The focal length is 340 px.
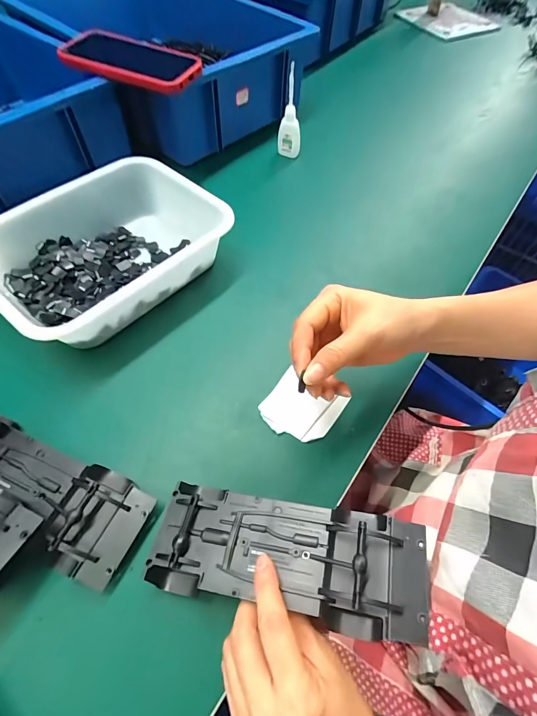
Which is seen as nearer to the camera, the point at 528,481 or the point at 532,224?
the point at 528,481

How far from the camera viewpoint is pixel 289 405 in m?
0.333

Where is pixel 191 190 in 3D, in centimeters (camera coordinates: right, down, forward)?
(-8.8, -19.3, 42.6)

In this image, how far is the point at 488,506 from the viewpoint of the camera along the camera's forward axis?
226 millimetres

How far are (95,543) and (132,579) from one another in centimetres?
4.0

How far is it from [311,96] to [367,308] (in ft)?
2.744

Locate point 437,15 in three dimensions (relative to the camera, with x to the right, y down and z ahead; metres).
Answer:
(0.473, -0.934, 1.000)

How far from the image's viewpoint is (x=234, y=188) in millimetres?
750

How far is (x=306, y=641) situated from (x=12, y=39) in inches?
34.32

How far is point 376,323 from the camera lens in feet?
0.825

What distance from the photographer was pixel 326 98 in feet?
2.973

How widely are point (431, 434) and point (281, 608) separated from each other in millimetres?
343

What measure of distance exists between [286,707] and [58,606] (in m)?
0.185

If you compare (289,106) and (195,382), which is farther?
(289,106)

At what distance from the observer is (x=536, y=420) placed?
0.224 m

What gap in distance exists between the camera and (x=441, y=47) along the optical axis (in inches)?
36.81

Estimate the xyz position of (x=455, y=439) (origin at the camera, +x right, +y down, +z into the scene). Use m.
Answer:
(0.237, 0.106, 0.408)

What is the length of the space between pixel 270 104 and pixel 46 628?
740 millimetres

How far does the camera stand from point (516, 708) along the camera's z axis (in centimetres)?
16.1

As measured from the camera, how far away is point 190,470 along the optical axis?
0.302 metres

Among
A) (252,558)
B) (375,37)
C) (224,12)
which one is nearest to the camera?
(252,558)

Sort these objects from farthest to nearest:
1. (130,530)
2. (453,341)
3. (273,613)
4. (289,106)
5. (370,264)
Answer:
(370,264)
(289,106)
(453,341)
(130,530)
(273,613)

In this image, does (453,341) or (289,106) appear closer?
(453,341)
